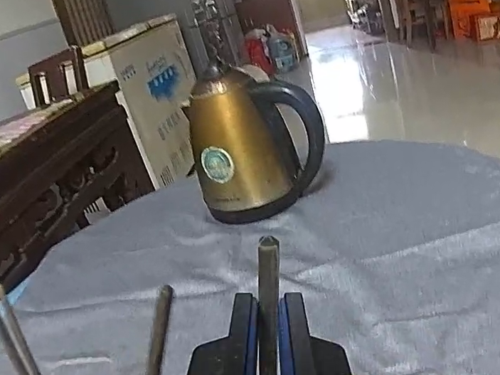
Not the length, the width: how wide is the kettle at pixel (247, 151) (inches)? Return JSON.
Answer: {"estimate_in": 8}
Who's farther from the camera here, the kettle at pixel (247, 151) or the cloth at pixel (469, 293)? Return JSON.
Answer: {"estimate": "kettle"}
